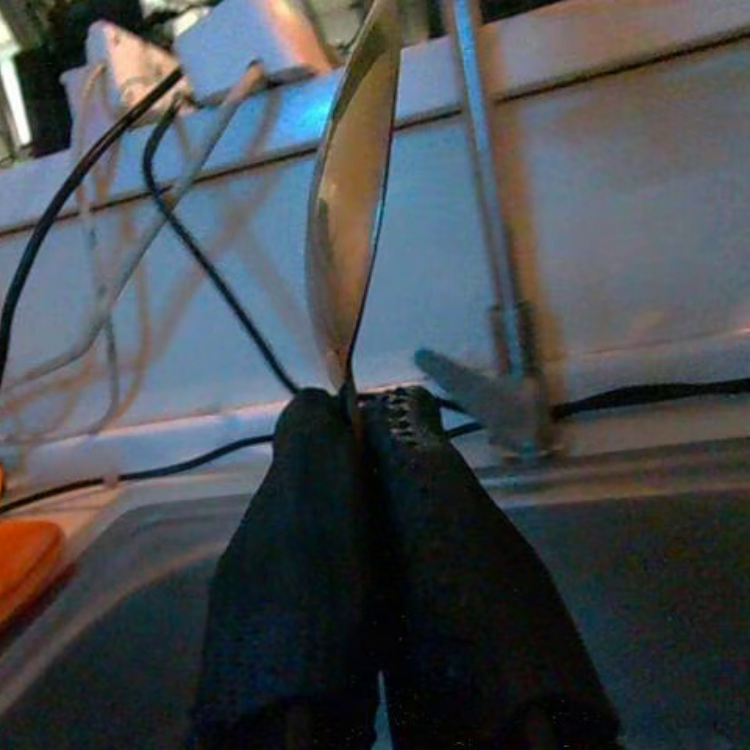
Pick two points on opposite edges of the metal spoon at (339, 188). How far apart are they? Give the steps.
Real span ~ 1.2 cm
Edge pixels: (313, 184), (382, 196)
Span in the image = sqrt((382 - 313)**2 + (196 - 184)**2) = 70 px
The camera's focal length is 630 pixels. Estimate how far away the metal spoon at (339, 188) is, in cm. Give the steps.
Depth = focal length * real span / span in the image = 630 * 1.2 / 70 = 10.8 cm
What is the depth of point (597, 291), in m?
0.374
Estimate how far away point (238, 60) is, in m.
0.344
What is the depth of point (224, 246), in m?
0.418
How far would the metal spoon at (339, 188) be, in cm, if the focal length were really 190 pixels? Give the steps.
Depth = focal length * real span / span in the image = 190 * 1.2 / 70 = 3.3 cm
